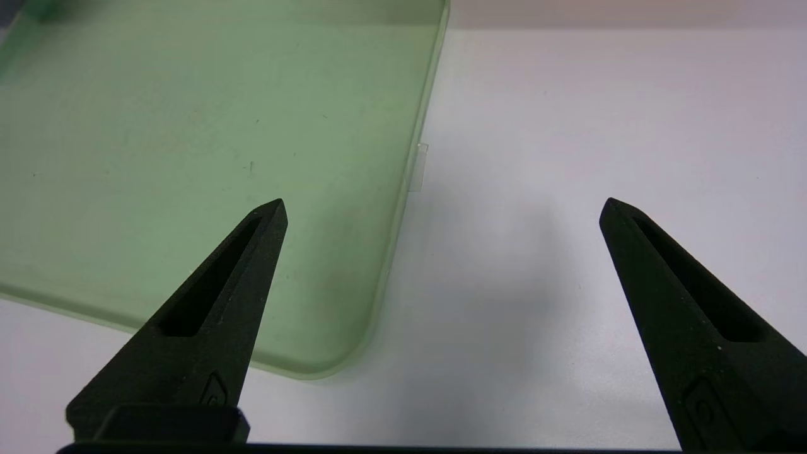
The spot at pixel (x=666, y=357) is 4.4 inches above the table.
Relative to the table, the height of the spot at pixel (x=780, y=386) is 5.2 inches.
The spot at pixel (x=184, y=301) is 5.5 inches above the table.
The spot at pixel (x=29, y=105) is 0.0 inches above the table.
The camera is 8.3 inches above the table.
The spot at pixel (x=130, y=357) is 6.0 inches above the table.
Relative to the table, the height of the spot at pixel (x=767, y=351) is 5.0 inches.
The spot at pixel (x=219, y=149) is 0.0 inches above the table.
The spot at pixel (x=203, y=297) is 5.4 inches above the table.
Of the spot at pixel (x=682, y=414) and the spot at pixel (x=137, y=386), the spot at pixel (x=137, y=386) is higher.
